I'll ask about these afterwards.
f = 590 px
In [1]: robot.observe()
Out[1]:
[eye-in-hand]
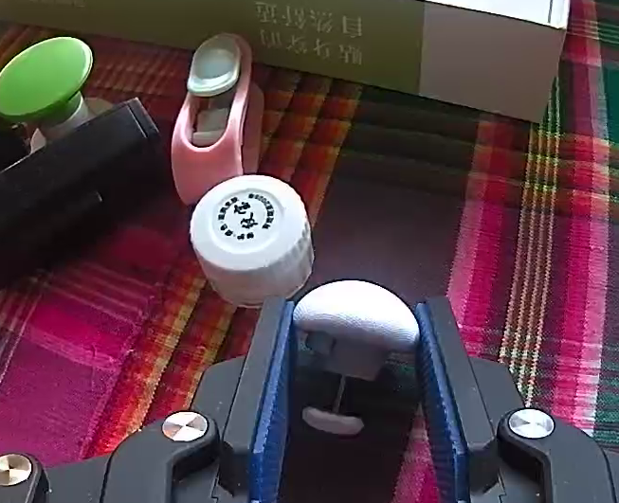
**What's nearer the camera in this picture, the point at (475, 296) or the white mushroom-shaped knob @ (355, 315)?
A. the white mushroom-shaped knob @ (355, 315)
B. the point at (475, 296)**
A

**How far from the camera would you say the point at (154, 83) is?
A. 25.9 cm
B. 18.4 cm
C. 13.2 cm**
B

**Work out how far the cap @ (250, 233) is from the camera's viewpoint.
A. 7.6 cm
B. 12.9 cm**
B

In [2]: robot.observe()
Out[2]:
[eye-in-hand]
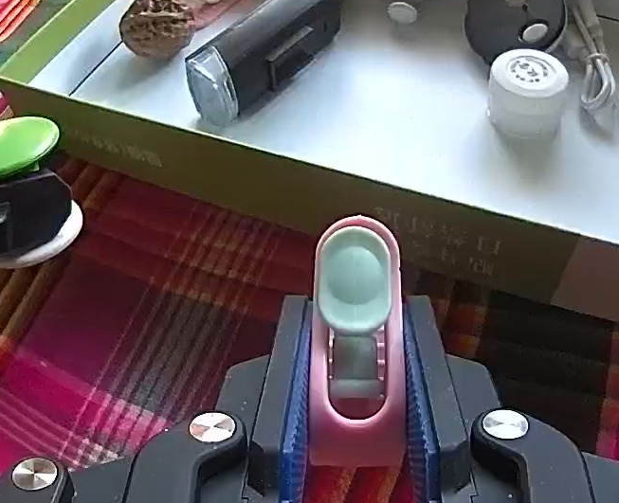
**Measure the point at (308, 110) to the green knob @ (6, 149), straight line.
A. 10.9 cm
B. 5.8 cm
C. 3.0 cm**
A

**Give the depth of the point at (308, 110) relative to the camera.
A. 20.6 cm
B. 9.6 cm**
A

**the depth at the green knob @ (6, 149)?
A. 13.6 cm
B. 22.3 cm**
A

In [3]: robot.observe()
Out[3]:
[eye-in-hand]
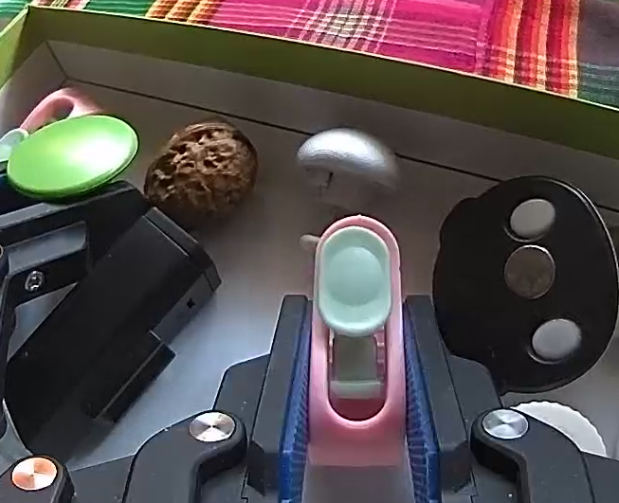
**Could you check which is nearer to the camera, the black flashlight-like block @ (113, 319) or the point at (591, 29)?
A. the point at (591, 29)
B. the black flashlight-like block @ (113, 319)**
B

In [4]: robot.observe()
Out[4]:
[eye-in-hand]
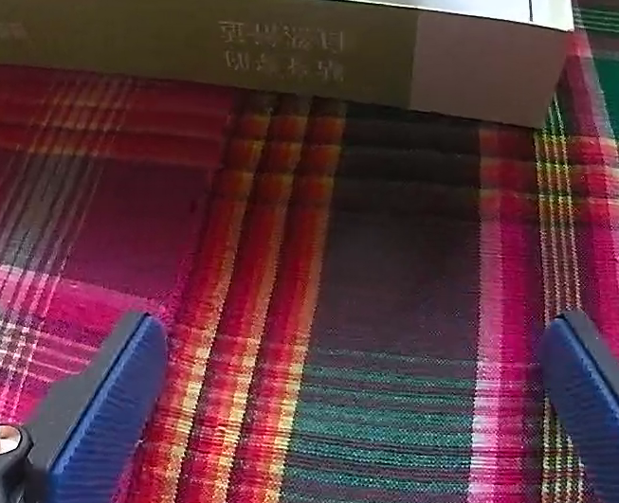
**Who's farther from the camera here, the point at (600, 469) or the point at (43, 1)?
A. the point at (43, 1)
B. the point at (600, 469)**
A

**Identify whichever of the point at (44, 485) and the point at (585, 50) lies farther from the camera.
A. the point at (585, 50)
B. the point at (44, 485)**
A

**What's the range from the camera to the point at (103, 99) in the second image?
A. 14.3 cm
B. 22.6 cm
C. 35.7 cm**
B

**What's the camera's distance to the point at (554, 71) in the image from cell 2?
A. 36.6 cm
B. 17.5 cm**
B

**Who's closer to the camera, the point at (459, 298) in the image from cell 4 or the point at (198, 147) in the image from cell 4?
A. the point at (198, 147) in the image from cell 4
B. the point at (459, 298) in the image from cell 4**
B

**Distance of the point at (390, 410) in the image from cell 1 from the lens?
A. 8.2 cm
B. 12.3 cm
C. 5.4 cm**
B

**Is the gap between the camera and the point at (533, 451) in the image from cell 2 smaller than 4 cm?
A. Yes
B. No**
B

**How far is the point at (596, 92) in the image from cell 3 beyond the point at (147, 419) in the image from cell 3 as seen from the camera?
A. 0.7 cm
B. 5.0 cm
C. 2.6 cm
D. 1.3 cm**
C

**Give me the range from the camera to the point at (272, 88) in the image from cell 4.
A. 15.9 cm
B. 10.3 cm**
A

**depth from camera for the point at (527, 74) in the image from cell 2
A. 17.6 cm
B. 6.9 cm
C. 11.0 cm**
A

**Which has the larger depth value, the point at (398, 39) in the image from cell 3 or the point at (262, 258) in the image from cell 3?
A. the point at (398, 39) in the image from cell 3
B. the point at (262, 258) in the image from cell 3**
A

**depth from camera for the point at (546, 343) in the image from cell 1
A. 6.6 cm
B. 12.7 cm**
B

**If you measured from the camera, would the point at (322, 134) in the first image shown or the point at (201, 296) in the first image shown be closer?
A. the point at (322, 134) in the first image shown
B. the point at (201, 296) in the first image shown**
B

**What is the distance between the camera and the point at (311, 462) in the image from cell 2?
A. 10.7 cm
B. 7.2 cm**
A

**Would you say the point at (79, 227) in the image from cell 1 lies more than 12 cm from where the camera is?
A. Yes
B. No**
A

